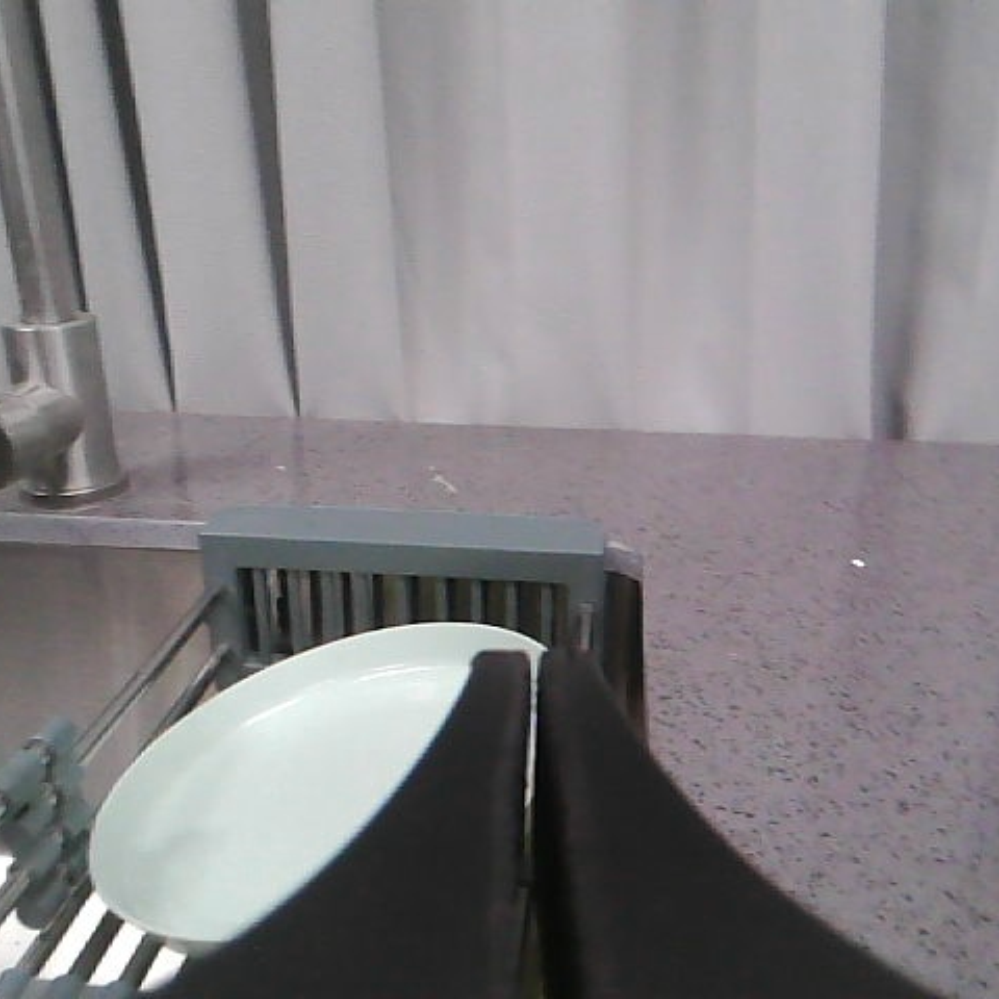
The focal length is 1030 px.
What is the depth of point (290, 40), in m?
0.583
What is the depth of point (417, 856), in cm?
7.5
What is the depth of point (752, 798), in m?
0.310
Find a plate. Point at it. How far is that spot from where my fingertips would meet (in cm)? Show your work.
Where the fingertips would meet: at (537, 725), depth ≈ 12.0 cm
Plate: at (248, 796), depth ≈ 40.9 cm
Ahead = object depth - fingertip depth = 40.9 - 12.0 = 28.9 cm
Right of the fingertips ≈ -11.4 cm
Down from the fingertips ≈ 9.9 cm
Total distance = √(ahead² + right² + down²) = √(28.9² + (-11.4)² + 9.9²) = 32.6 cm
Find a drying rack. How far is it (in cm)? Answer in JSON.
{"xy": [298, 577], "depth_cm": 49.6}
